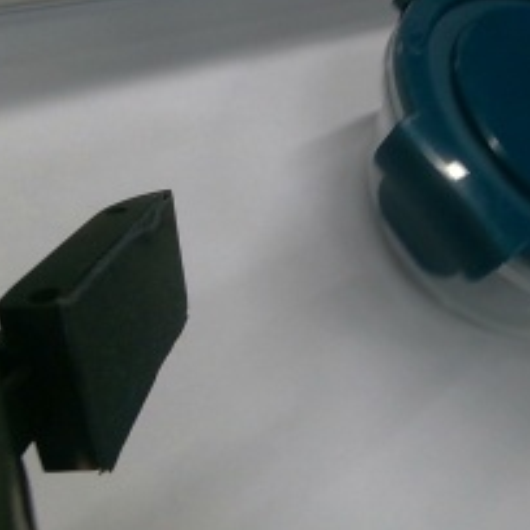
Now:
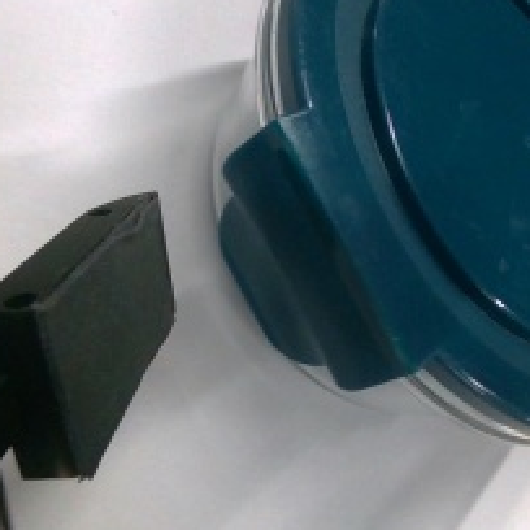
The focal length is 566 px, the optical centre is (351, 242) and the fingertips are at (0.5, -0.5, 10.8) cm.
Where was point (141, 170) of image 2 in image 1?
[319, 191]
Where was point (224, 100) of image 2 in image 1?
[368, 138]
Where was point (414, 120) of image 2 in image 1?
[496, 112]
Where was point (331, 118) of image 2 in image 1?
[435, 117]
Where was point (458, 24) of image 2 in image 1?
[522, 42]
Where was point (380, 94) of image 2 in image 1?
[467, 100]
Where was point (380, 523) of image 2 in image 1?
[523, 446]
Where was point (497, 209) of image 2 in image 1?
out of view
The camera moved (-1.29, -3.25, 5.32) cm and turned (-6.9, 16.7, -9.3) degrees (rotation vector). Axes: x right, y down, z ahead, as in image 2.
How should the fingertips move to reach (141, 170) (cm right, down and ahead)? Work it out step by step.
In image 1: (319, 191)
Lens distortion: small
Corrected for the turn = (319, 191) rotated by (6.9, -16.7, 9.3) degrees = (159, 97)
Disparity in y = 97 - 170 = -73 px
Pixels from centre = 97 - 242 = -145 px
Depth = (focal length × move down - pixels from centre × move ahead) / disparity = (566 × (-3.25) - (-145) × 5.32) / (-73) = (-1839.5 - (-771.4)) / (-73) = -1068.1 / (-73) = 14.6 cm
Right of the camera = (x - centre x) × depth / focal length = (141 - 351) × 14.6 / 566 = -5.4 cm
Down from the camera = (y - centre y) × depth / focal length = (170 - 242) × 14.6 / 566 = -1.9 cm
From the fingertips = (right, down, depth) - fingertips = (-5.4, -1.9, 14.6) - (0.5, -0.5, 10.8) = (-5.9, -1.4, 3.8) cm
Between the fingers? no
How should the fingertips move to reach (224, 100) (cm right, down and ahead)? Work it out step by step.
In image 1: (368, 138)
Lens distortion: small
Corrected for the turn = (368, 138) rotated by (6.9, -16.7, 9.3) degrees = (222, 52)
Disparity in y = 52 - 100 = -48 px
Pixels from centre = 52 - 242 = -190 px
Depth = (focal length × move down - pixels from centre × move ahead) / disparity = (566 × (-3.25) - (-190) × 5.32) / (-48) = (-1839.5 - (-1010.8)) / (-48) = -828.7 / (-48) = 17.3 cm
Right of the camera = (x - centre x) × depth / focal length = (224 - 351) × 17.3 / 566 = -3.9 cm
Down from the camera = (y - centre y) × depth / focal length = (100 - 242) × 17.3 / 566 = -4.3 cm
From the fingertips = (right, down, depth) - fingertips = (-3.9, -4.3, 17.3) - (0.5, -0.5, 10.8) = (-4.4, -3.8, 6.5) cm
Between the fingers? no
